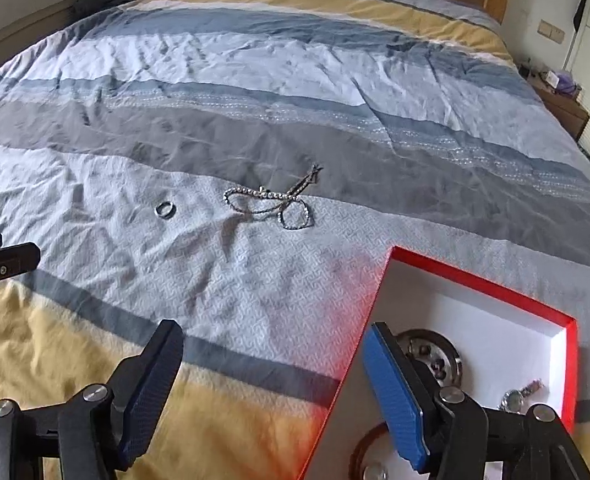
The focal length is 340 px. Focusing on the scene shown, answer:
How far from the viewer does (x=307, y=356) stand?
0.249 metres

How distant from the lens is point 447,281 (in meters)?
0.276

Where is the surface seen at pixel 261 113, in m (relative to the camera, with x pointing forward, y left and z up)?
(0.483, 0.049, 0.188)

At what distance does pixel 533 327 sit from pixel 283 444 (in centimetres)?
25.2

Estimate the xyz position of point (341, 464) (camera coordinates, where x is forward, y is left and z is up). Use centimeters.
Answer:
(19.6, -3.4, -15.4)

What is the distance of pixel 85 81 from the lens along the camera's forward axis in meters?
0.569

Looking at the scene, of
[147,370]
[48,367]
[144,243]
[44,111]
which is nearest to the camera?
[147,370]

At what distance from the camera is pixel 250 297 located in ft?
0.920

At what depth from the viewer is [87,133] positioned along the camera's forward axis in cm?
42.7

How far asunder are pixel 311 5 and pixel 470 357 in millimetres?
1227

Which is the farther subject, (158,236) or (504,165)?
(504,165)

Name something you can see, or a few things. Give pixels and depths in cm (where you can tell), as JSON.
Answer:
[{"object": "silver bead chain", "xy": [270, 201]}, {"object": "small silver ring", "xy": [165, 208]}, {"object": "nightstand", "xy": [561, 106]}, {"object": "low ledge", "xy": [7, 46]}, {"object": "bed", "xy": [210, 95], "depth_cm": 51.7}, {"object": "red box", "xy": [480, 287], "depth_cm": 26.5}]

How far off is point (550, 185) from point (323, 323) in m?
0.466

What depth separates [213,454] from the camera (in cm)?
19.3

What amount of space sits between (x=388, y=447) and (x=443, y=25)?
134.7cm

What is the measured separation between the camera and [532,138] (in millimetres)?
549

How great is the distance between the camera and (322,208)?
1.152 ft

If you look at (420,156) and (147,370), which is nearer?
(147,370)
